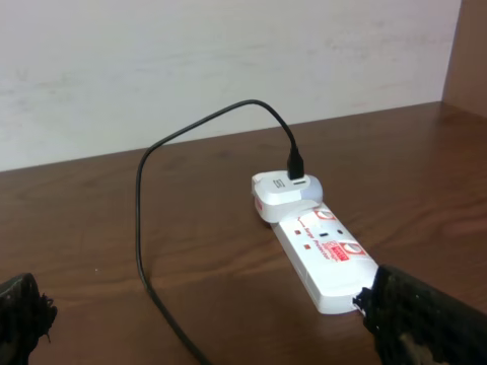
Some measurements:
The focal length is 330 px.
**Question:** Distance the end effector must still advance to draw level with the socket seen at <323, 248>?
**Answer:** 180 mm from the fingertips.

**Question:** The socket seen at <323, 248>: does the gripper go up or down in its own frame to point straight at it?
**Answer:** To aim directly at the socket seen at <323, 248>, the end effector must shift, in its own frame, down.

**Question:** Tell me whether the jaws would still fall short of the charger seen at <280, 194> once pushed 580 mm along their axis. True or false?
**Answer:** False.

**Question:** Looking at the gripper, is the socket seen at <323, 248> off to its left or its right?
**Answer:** Confirmed: right.

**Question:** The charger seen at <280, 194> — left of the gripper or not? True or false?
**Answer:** False.

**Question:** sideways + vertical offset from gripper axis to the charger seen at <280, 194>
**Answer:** It's 85 mm to the right and 85 mm down in the gripper's frame.

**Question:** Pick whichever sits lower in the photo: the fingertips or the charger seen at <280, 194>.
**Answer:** In the photo, the fingertips appear lower than the charger seen at <280, 194>.

